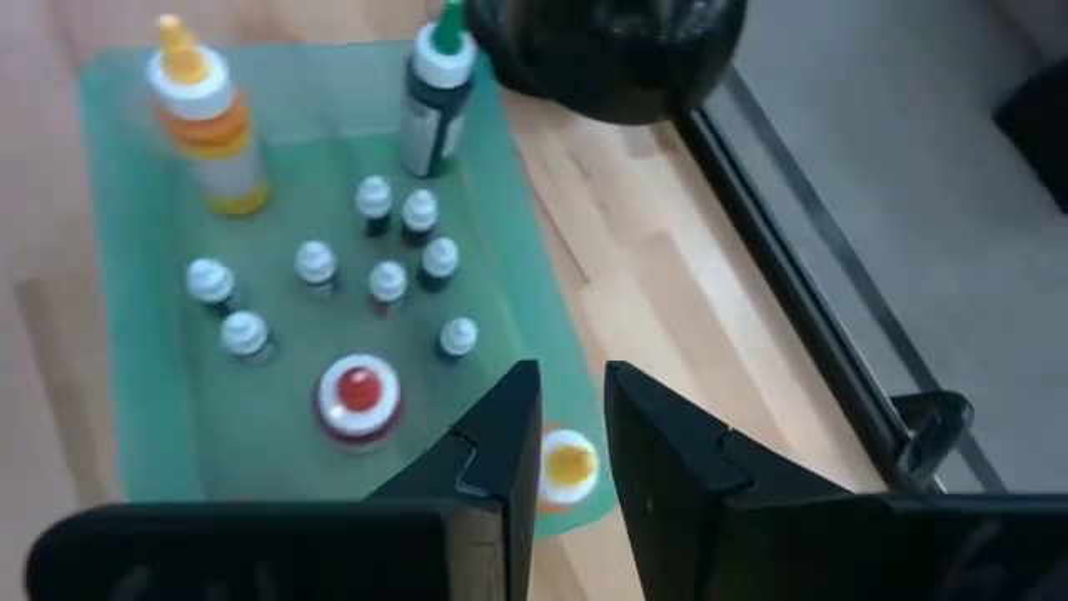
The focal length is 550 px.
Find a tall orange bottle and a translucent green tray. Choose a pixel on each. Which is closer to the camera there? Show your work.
Tall orange bottle: at (202, 106), depth ≈ 21.6 cm
Translucent green tray: at (224, 441), depth ≈ 25.9 cm
Compare the depths: 21.6 < 25.9
Closer: tall orange bottle
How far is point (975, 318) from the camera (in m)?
1.667
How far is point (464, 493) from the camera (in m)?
0.060
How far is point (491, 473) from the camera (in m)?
0.065
